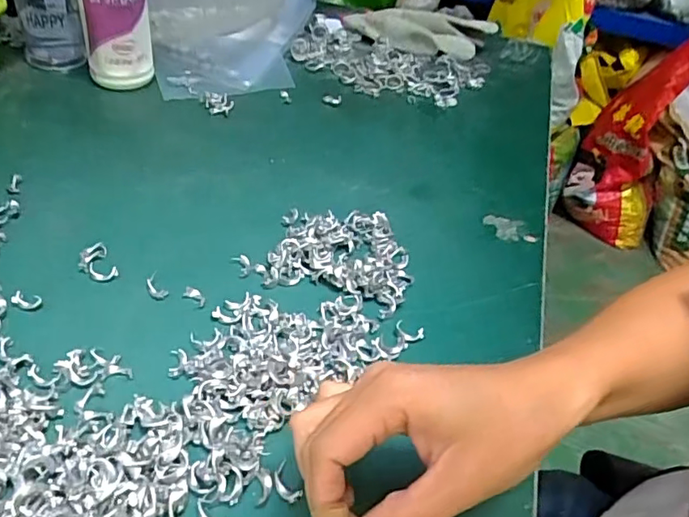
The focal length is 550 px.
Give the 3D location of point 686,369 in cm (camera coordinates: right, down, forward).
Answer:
(18.8, 6.1, 31.7)

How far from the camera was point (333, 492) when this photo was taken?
215 mm

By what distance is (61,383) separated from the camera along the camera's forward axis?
30.8cm

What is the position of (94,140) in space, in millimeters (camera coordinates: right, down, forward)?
(-229, -108, 491)

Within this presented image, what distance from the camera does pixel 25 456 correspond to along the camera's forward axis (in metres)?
0.268

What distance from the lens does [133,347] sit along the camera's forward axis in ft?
1.101

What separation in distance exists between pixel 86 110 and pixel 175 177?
135 mm

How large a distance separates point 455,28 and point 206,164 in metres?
0.432

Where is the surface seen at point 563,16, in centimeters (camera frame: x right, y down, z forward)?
(57.6, -64.0, 151.8)

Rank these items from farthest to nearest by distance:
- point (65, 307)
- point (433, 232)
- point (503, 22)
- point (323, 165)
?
point (503, 22), point (323, 165), point (433, 232), point (65, 307)

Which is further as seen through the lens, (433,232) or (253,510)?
(433,232)

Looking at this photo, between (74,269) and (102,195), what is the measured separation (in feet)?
0.328

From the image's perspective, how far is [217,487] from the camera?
0.910 feet

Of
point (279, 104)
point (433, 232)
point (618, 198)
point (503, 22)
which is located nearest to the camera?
point (433, 232)

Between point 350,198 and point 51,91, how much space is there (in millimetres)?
332

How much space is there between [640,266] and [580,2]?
2.610 ft

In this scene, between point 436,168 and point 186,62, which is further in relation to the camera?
point 186,62

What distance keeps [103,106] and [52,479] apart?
404 mm

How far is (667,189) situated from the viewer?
68.89 inches

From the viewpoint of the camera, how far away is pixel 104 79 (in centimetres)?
56.9

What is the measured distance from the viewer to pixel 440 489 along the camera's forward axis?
0.211m

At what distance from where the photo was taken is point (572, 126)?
1.783 metres
